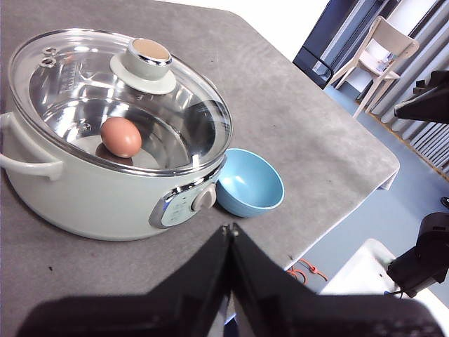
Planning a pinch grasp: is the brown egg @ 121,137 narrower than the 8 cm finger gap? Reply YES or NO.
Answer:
YES
